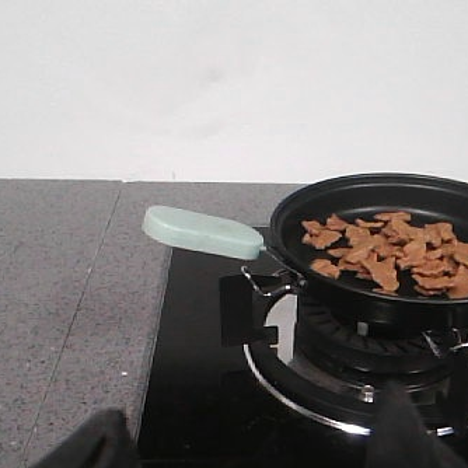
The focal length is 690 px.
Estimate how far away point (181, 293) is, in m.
0.502
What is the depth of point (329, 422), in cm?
38.5
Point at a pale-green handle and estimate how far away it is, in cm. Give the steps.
Position in the image: (177, 227)
Edges: (144, 221), (264, 246)
Span in the image = √((264 − 144)² + (246 − 221)²) = 123 px
Physical span ≈ 6.3 cm
Depth = focal length × physical span ÷ span in the image = 690 × 6.3 ÷ 123 = 35.3 cm
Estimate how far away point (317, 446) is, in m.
0.375
